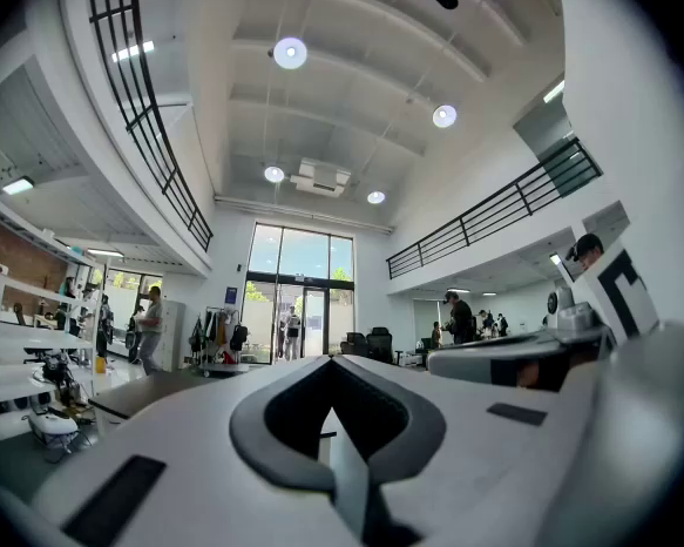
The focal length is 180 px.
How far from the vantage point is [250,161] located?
445.4 cm

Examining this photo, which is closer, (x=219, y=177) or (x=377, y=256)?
(x=219, y=177)

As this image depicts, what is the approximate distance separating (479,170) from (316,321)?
5.972m

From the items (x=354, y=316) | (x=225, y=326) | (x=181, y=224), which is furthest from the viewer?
(x=354, y=316)

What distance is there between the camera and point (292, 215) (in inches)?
221.45

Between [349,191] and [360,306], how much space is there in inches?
158.90

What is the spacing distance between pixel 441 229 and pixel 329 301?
12.851 ft

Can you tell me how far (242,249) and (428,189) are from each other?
5.810m

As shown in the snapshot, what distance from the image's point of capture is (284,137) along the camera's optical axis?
4021mm

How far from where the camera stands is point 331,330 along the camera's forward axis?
17.836 feet

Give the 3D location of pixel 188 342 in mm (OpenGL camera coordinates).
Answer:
(-3903, -1794, -3480)

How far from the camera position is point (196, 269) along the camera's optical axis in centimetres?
337.7

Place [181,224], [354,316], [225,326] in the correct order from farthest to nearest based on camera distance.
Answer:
[354,316]
[225,326]
[181,224]

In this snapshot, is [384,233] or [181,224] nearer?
[181,224]

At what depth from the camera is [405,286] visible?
18.084ft

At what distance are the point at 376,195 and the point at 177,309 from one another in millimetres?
6234

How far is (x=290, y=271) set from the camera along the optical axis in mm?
5441

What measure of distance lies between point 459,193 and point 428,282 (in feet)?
8.135

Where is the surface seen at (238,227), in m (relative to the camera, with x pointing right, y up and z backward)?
(-3.158, 1.429, -4.853)

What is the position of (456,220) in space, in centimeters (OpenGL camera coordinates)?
(283.6, 129.7, -388.9)

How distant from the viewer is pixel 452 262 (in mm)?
4051

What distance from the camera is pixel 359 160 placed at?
490.3 cm
